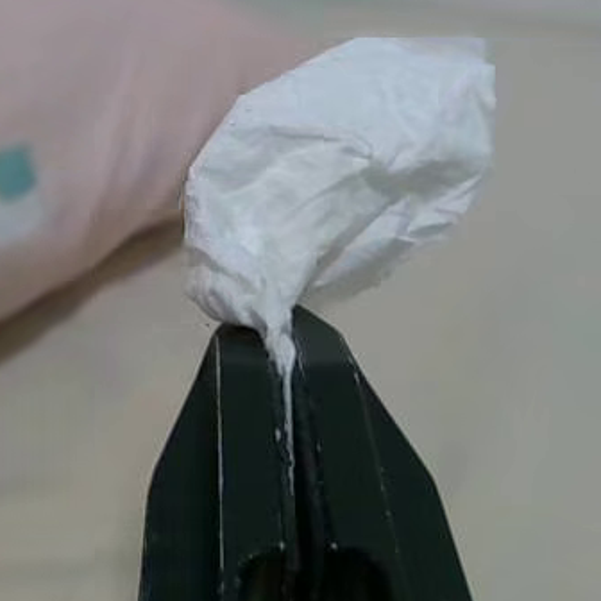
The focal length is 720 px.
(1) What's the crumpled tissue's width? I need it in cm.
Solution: 3.7 centimetres
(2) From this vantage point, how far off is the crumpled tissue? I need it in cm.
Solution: 11.1 centimetres
